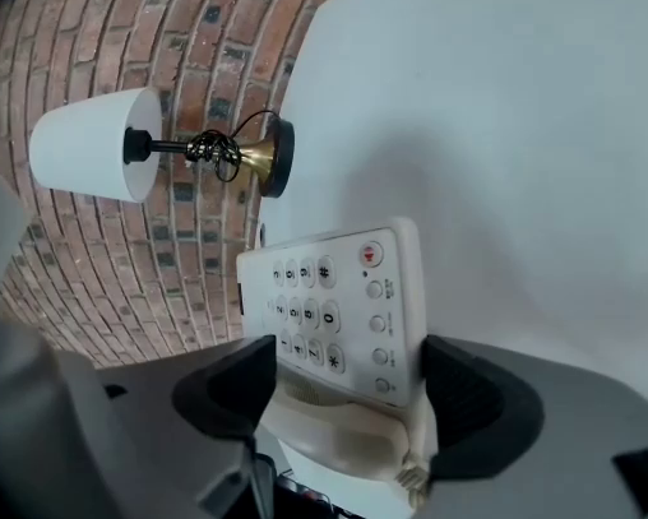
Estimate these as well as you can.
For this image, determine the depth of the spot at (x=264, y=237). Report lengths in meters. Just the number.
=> 0.396
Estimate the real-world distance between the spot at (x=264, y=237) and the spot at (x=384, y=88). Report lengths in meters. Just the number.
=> 0.340
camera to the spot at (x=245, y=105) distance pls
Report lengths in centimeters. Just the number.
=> 29.5
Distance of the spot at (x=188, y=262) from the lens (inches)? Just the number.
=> 17.8
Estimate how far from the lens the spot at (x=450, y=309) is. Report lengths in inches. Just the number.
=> 3.8
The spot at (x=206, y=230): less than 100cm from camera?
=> Yep
